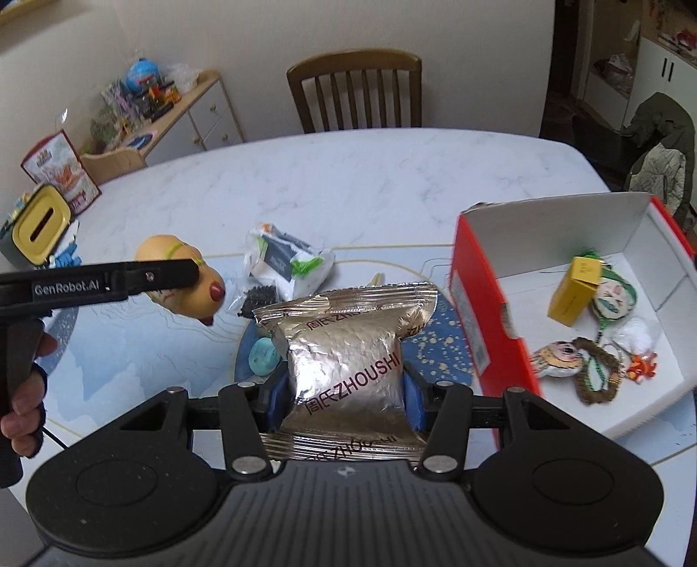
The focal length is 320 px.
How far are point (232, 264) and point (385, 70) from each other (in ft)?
3.02

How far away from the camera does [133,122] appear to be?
2.741 feet

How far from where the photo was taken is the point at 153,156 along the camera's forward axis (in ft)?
2.31

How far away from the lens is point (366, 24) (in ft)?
2.78

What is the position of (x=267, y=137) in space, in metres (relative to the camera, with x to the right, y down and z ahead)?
(-0.336, -0.657, 1.261)

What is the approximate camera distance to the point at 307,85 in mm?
980

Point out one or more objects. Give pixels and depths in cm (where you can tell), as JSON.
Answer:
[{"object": "yellow carton", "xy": [575, 290], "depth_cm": 25.4}, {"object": "silver foil packet printed ZHOUSHI", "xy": [349, 349], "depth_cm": 12.5}, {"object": "beaded bracelet", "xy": [597, 370]}, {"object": "round blue speckled mat", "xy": [435, 345], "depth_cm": 31.2}]

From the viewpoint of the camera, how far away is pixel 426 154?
0.49 metres

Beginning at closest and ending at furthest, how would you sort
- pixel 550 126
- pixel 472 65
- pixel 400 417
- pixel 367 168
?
pixel 400 417
pixel 367 168
pixel 472 65
pixel 550 126

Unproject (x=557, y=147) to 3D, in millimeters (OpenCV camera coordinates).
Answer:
(402, -272, 477)

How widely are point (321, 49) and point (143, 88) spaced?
26.44 inches

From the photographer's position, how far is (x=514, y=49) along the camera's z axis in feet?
2.73

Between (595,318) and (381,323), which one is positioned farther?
(595,318)

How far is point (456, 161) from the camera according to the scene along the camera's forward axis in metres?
0.47

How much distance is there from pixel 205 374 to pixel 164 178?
0.50 meters

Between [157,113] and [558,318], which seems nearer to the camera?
[558,318]

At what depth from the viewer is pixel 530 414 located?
0.251 feet

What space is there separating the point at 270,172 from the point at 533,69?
113.1 centimetres
